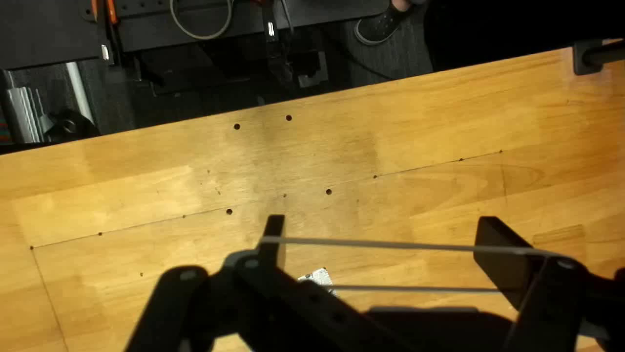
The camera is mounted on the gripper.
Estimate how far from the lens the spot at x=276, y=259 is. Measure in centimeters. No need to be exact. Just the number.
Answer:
12
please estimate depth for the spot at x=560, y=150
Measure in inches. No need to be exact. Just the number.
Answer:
23
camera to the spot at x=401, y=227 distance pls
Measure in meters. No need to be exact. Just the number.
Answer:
0.58
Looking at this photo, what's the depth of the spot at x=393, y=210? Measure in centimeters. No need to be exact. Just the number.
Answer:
58
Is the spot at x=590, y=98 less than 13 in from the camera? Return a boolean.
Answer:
false
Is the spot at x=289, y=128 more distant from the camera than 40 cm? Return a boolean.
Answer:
true
